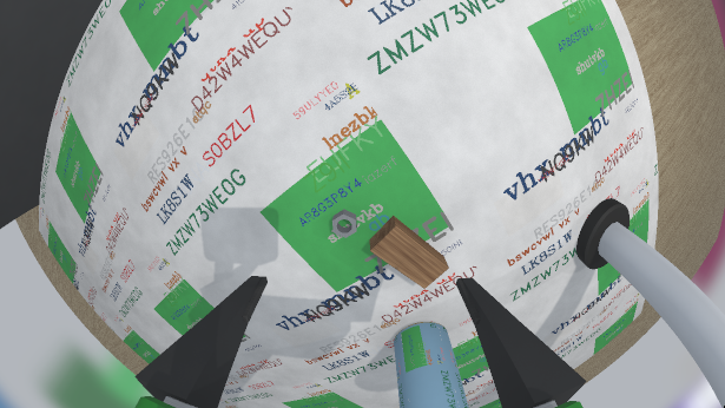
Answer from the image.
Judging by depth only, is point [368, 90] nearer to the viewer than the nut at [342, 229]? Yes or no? yes
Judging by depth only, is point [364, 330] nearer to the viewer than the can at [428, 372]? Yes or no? no
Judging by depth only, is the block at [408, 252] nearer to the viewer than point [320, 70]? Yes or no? no
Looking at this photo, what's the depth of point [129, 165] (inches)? 7.9 in
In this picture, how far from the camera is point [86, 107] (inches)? 6.7 in
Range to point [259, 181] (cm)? 20.8 cm
